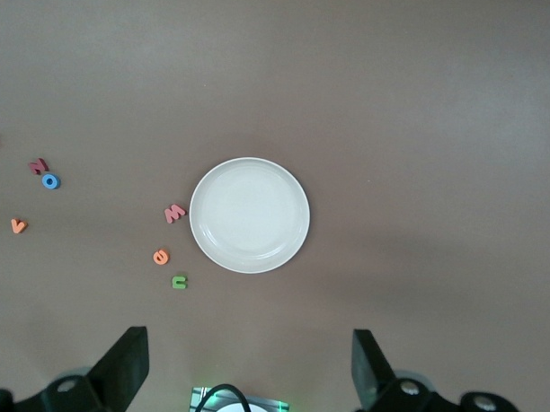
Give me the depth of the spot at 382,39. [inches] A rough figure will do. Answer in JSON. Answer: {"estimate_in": 21}
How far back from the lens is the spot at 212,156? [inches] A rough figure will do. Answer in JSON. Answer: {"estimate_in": 23}
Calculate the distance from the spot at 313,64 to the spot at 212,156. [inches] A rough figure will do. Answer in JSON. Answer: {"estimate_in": 9}
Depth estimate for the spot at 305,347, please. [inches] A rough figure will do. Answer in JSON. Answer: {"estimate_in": 26}
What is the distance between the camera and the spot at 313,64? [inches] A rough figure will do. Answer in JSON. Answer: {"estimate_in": 21}
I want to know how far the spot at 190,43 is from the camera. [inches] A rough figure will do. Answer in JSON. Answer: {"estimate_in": 21}
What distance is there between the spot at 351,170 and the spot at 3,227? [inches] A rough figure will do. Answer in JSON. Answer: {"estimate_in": 24}
